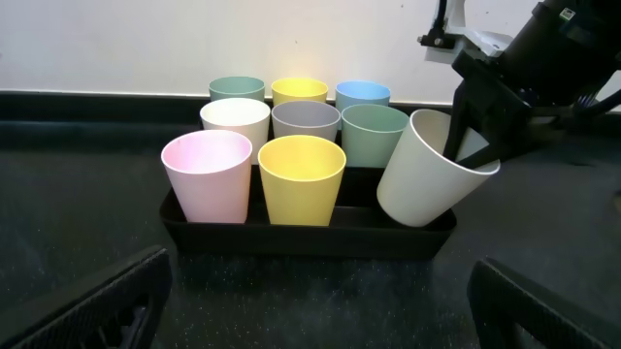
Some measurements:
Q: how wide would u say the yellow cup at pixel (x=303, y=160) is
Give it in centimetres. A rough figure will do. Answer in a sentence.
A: Side to side, the width of the yellow cup at pixel (x=303, y=160) is about 6 centimetres.
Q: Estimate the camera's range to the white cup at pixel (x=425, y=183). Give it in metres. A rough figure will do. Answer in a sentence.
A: The white cup at pixel (x=425, y=183) appears at a camera distance of 0.24 metres.
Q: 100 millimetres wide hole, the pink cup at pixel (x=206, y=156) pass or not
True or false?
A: True
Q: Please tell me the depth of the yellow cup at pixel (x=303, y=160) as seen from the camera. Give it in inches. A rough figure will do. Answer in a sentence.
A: The yellow cup at pixel (x=303, y=160) is at a depth of 12 inches.
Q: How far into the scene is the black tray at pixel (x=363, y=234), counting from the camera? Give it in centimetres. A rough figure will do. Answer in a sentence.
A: The camera sees the black tray at pixel (x=363, y=234) at a depth of 27 centimetres.
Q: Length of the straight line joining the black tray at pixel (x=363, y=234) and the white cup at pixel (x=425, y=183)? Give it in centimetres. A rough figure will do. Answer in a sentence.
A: The 3D distance between the black tray at pixel (x=363, y=234) and the white cup at pixel (x=425, y=183) comes to 7 centimetres.
